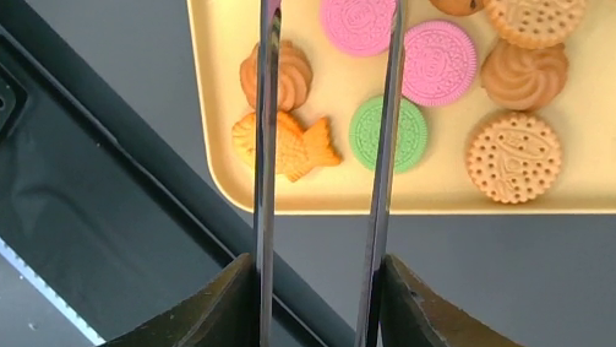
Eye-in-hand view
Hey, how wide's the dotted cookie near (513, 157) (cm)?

4.7

